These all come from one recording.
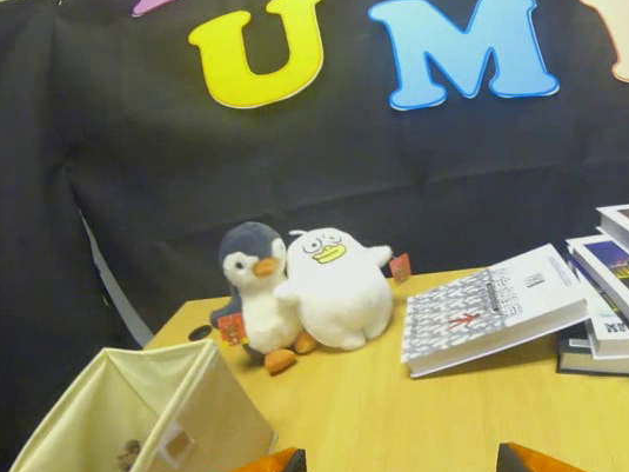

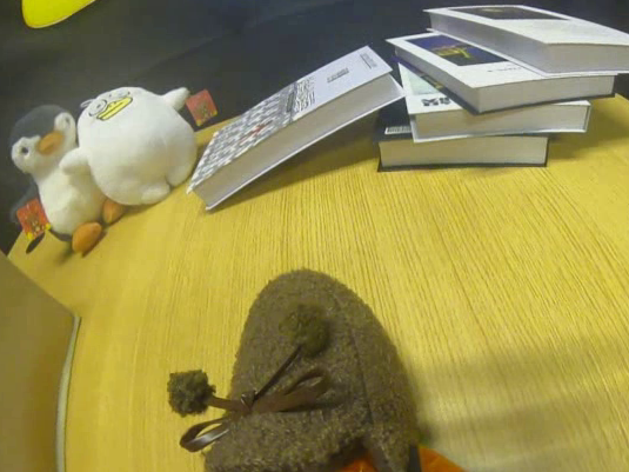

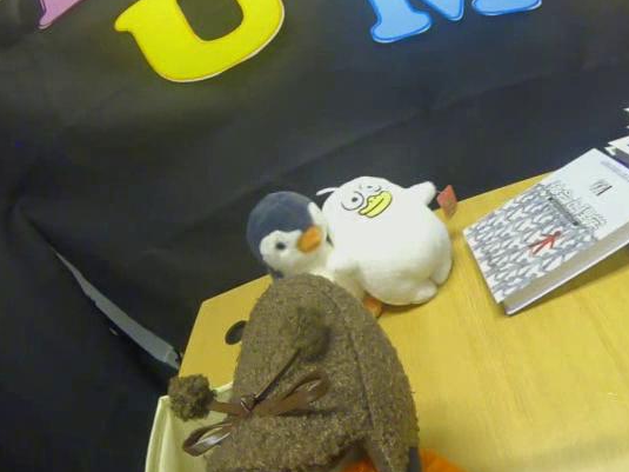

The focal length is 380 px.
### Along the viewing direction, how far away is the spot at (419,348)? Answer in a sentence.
The spot at (419,348) sits 17.0 inches from the camera.

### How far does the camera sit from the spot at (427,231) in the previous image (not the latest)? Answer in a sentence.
Looking through the camera, the spot at (427,231) in the previous image (not the latest) is about 11.6 inches away.

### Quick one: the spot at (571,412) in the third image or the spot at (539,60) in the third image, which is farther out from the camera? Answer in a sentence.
Of the two, the spot at (539,60) in the third image and the spot at (571,412) in the third image, the farther is the spot at (539,60) in the third image.

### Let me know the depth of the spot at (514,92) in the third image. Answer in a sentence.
The estimated depth of the spot at (514,92) in the third image from the camera is 24.6 inches.

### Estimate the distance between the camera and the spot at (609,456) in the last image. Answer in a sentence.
The depth of the spot at (609,456) in the last image is 8.3 inches.

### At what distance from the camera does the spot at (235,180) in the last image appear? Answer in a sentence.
Relative to the camera, the spot at (235,180) in the last image sits at a depth of 30.4 inches.

